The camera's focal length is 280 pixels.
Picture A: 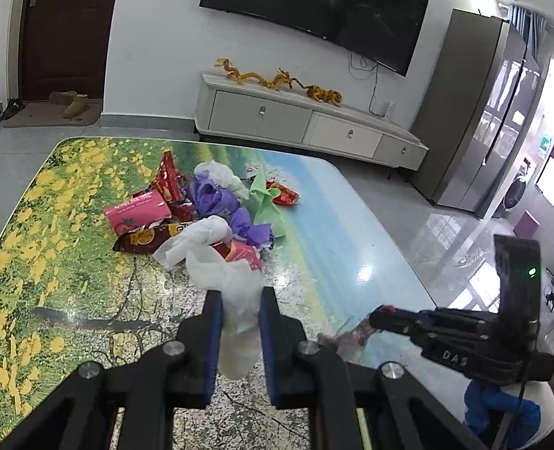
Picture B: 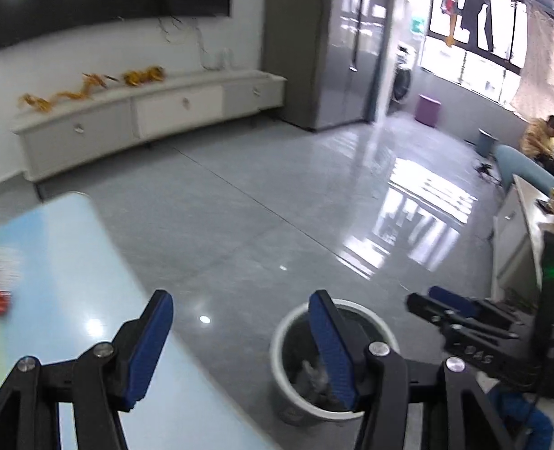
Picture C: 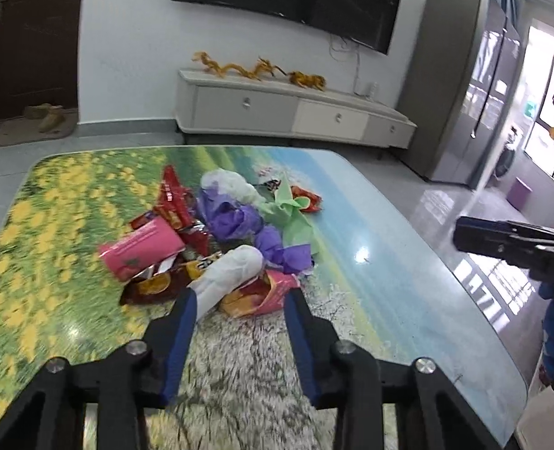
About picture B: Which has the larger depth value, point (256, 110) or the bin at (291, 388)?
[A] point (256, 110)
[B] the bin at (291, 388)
[A] point (256, 110)
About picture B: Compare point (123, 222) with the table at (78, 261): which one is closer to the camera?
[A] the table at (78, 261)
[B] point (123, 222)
[A] the table at (78, 261)
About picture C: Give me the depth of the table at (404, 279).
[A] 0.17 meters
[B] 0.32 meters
[B] 0.32 meters
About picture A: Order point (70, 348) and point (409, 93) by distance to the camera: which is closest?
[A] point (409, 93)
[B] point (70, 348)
[B] point (70, 348)
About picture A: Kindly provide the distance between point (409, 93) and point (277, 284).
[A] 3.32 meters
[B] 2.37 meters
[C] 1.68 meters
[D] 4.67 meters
[B] 2.37 meters
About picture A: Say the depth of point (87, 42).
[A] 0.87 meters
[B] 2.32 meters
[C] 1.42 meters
[C] 1.42 meters
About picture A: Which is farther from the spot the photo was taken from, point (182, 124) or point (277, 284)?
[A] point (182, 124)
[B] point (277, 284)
[A] point (182, 124)
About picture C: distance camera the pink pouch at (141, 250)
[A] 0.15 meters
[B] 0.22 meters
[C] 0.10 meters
[B] 0.22 meters
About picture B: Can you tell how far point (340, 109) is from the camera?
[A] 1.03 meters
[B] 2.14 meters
[B] 2.14 meters
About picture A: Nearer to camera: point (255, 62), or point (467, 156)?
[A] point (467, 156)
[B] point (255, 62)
[B] point (255, 62)
